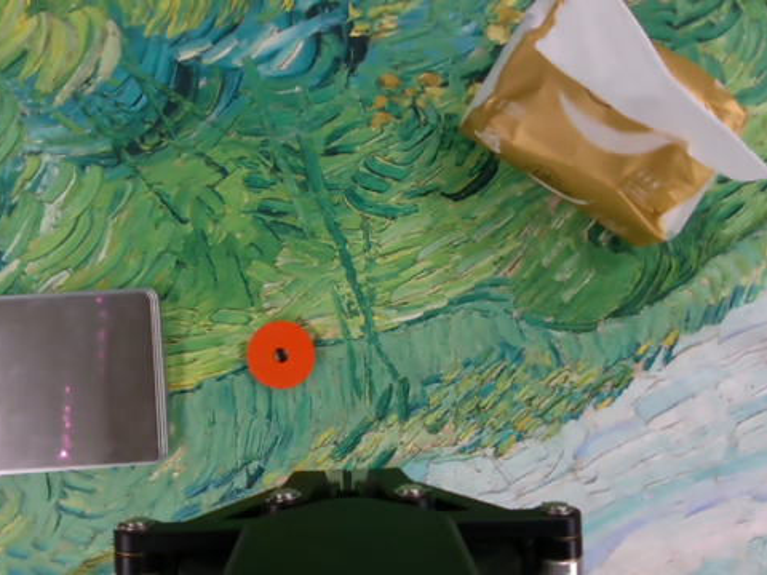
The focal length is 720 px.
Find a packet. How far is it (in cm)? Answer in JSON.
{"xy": [596, 111], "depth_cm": 37.8}
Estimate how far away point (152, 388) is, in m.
0.424
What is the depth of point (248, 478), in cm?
43.7
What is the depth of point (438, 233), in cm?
43.9
